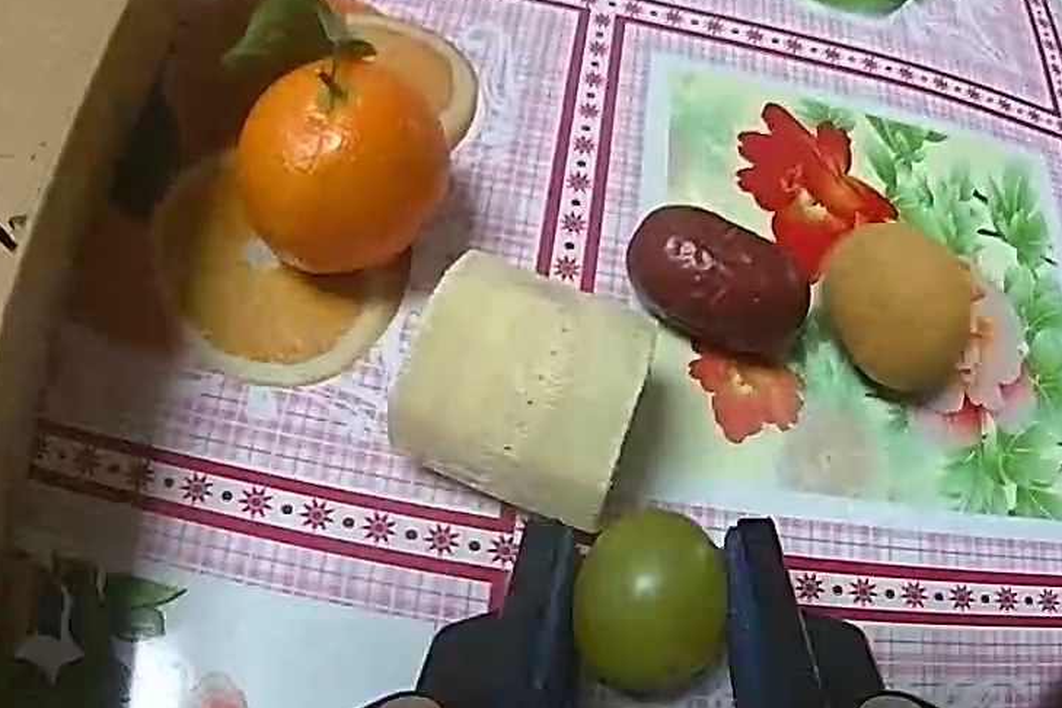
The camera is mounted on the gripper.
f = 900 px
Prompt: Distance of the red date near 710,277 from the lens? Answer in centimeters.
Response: 14.3 cm

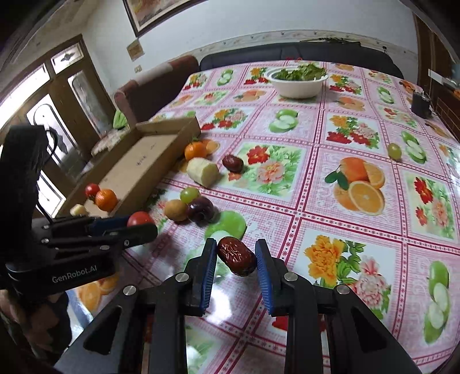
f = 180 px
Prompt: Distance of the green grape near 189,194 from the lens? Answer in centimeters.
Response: 19.7 cm

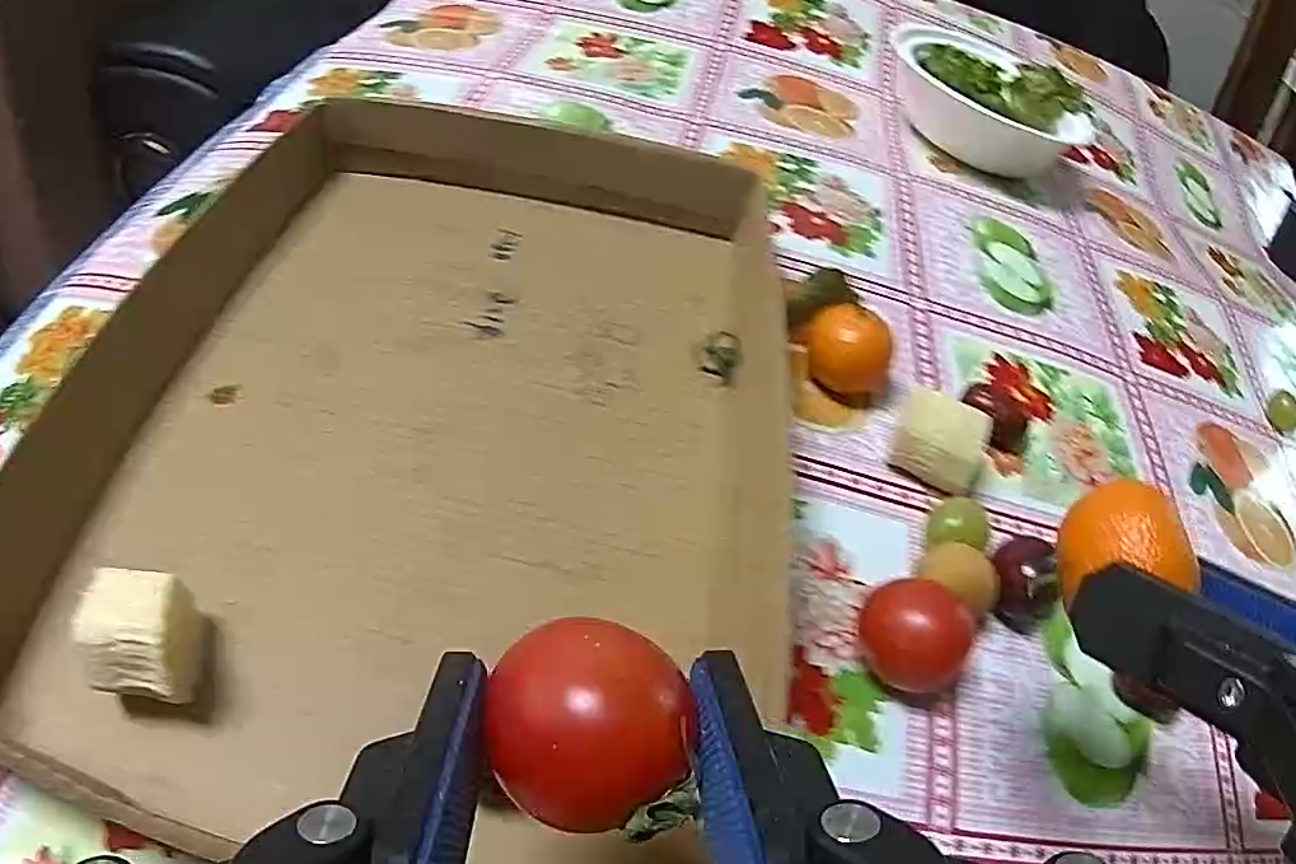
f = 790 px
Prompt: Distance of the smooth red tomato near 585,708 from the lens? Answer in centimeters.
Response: 10.5 cm

